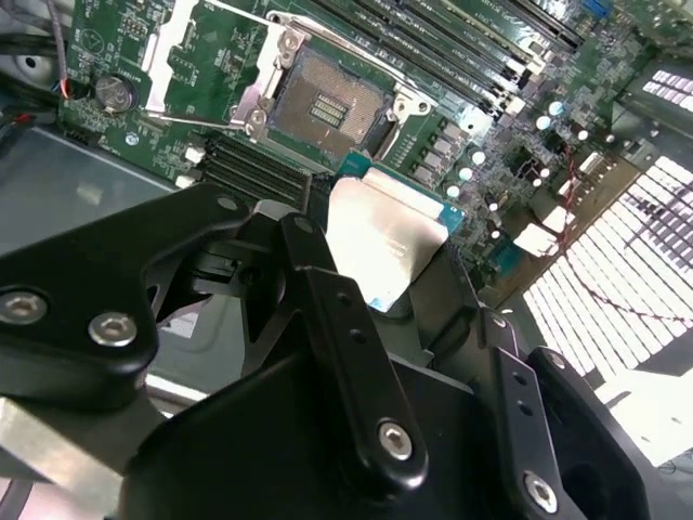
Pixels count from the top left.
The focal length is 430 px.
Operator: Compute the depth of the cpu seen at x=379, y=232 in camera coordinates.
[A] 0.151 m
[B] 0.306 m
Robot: [A] 0.151 m
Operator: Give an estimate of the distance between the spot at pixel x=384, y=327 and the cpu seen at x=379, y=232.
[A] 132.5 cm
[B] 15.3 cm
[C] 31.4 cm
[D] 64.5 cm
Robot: [B] 15.3 cm
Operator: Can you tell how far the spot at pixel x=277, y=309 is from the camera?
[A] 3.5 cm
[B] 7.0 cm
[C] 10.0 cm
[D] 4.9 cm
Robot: [C] 10.0 cm
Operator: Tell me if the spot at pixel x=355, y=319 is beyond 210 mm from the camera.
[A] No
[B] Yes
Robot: [A] No
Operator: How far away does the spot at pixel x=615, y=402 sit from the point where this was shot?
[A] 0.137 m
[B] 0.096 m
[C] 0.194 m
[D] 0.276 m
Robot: [C] 0.194 m
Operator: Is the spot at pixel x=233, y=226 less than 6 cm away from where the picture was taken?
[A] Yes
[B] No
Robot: [B] No
